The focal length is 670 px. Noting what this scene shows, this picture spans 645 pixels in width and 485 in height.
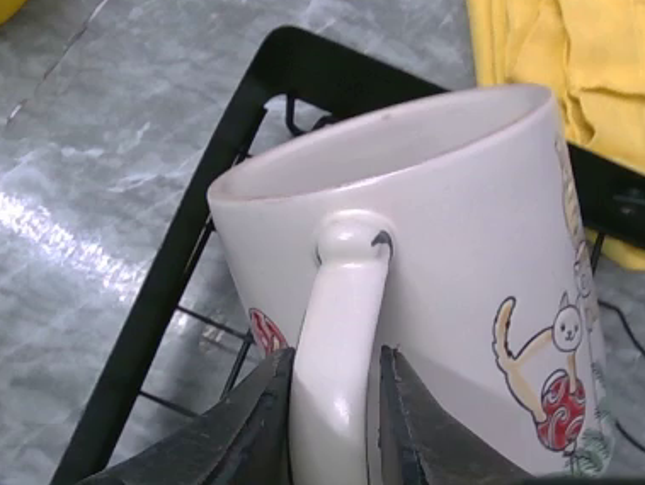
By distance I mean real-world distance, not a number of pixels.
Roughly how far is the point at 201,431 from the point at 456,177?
8.3 centimetres

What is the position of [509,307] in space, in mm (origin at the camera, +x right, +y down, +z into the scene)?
(46, 16, 161)

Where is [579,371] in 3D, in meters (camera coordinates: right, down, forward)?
(0.070, 0.035, 0.176)

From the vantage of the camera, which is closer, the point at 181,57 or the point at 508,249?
the point at 508,249

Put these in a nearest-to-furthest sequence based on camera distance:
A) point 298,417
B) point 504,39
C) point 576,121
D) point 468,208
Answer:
point 298,417 → point 468,208 → point 576,121 → point 504,39

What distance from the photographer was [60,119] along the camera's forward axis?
1.032 ft

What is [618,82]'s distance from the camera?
11.79 inches

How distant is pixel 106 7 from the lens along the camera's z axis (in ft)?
1.097

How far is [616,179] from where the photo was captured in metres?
0.253

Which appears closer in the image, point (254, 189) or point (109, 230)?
point (254, 189)

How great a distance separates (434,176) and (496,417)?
0.064 m

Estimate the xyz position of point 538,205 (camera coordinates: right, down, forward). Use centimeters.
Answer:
(5.3, -0.9, 16.2)

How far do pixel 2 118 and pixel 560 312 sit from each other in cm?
26.2

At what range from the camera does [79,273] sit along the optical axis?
29.3 cm

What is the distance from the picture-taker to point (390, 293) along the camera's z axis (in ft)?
0.496

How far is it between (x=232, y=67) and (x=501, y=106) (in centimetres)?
15.9

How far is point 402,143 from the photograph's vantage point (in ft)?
0.746

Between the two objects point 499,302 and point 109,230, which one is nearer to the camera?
point 499,302

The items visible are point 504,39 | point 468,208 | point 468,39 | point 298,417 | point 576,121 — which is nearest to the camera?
point 298,417

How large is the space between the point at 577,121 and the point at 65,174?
22.8cm

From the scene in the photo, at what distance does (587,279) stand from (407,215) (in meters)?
0.069

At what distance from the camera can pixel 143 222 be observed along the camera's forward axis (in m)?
0.302

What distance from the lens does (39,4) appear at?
332 millimetres
